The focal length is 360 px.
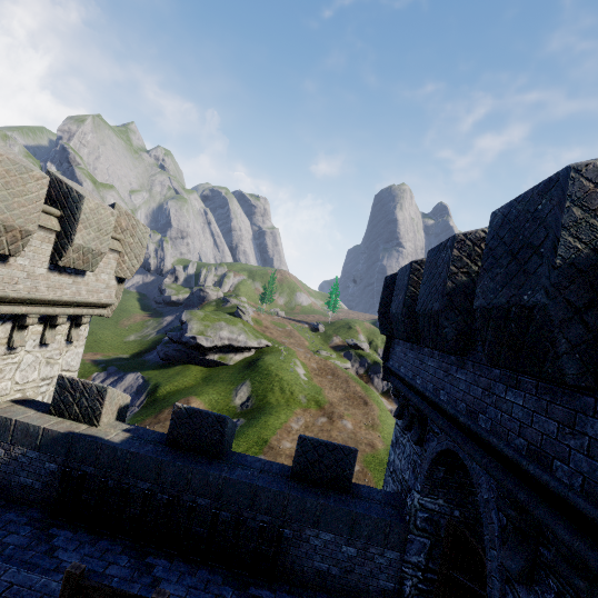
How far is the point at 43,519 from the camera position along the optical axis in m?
7.51

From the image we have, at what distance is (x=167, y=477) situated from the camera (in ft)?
25.1

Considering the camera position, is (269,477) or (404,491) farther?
(404,491)

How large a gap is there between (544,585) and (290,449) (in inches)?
1214

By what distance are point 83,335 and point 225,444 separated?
20.4ft

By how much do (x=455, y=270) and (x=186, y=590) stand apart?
7.34 m

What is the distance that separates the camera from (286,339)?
60.8 m

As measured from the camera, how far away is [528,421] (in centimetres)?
363

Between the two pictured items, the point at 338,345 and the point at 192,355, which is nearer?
the point at 192,355

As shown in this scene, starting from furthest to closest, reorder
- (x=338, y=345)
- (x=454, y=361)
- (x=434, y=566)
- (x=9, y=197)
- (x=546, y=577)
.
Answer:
1. (x=338, y=345)
2. (x=434, y=566)
3. (x=9, y=197)
4. (x=454, y=361)
5. (x=546, y=577)

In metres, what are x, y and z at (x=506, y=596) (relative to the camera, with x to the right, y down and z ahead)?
(2.35, 3.38, 4.21)

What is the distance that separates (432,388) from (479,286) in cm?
295

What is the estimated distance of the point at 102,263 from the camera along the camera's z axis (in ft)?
34.5

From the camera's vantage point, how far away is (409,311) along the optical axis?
7946 millimetres

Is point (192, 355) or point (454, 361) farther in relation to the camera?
point (192, 355)

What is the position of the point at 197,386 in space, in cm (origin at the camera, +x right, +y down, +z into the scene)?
(-1264, 1080, 4411)

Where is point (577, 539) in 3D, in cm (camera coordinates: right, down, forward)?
(217, 188, 289)

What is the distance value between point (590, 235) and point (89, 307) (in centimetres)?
1154

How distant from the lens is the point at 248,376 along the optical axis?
146 feet

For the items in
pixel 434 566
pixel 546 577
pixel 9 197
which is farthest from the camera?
pixel 434 566

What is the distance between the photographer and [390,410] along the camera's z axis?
168ft

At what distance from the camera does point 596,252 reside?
2.91m

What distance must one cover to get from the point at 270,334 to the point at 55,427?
5400 cm
